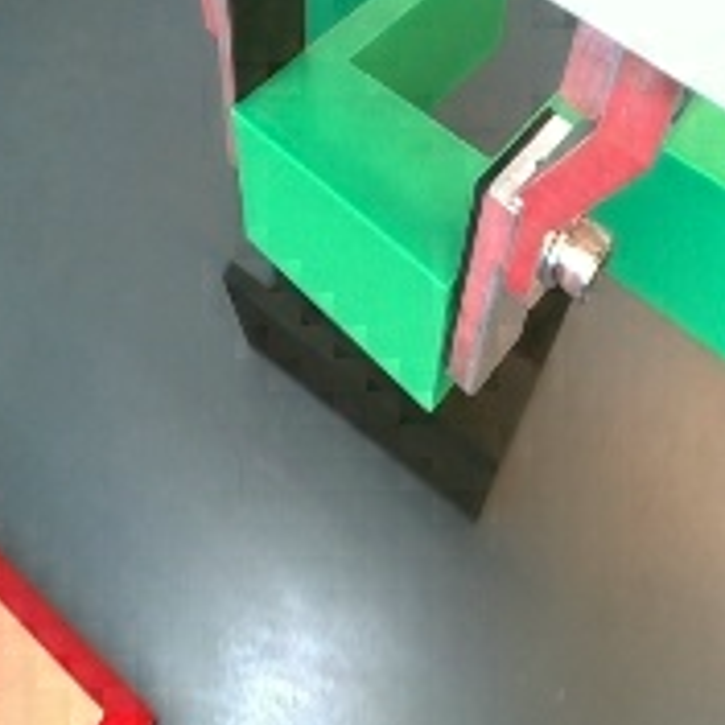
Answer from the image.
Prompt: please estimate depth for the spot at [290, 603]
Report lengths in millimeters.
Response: about 265 millimeters

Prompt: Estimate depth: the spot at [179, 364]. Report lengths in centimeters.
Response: about 30 centimeters

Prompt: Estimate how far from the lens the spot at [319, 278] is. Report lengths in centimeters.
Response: about 16 centimeters

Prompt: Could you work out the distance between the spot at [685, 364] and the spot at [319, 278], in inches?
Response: about 8 inches

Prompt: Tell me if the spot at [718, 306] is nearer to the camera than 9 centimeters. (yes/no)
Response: no

